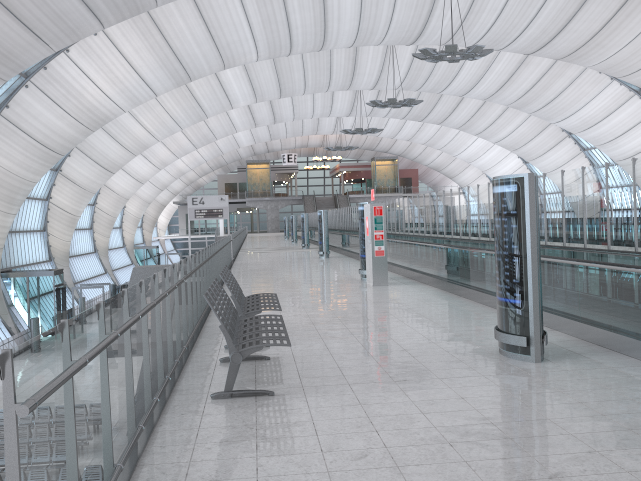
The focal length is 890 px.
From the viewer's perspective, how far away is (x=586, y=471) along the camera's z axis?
501 cm

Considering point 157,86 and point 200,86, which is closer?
point 157,86

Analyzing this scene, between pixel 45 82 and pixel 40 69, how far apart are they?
40.3 inches

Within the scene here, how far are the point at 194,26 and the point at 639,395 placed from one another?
41.2 metres

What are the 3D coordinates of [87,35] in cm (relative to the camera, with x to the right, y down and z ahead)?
(-876, -774, 3388)

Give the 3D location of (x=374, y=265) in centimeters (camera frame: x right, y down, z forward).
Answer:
(119, 55, 1946)

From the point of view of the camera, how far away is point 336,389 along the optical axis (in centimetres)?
782

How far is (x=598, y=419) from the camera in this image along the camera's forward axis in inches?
245

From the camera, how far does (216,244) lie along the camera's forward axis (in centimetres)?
2154

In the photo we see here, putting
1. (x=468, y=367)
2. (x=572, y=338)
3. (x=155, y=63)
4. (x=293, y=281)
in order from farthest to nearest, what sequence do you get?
(x=155, y=63) → (x=293, y=281) → (x=572, y=338) → (x=468, y=367)

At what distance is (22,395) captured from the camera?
3464mm

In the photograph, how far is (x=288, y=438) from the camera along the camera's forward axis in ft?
20.2

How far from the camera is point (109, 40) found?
44120mm

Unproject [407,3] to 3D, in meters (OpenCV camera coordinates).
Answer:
(4.63, -12.61, 46.67)

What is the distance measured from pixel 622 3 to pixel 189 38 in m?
23.0

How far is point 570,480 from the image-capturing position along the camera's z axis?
4863 mm

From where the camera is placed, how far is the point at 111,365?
556 cm

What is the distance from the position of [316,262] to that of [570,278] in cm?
2104

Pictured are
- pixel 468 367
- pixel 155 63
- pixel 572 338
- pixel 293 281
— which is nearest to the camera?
pixel 468 367

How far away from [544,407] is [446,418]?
2.64 feet

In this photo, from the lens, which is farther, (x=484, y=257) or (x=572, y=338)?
(x=484, y=257)

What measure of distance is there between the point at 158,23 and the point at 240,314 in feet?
120

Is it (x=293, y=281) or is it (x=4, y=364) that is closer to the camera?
(x=4, y=364)
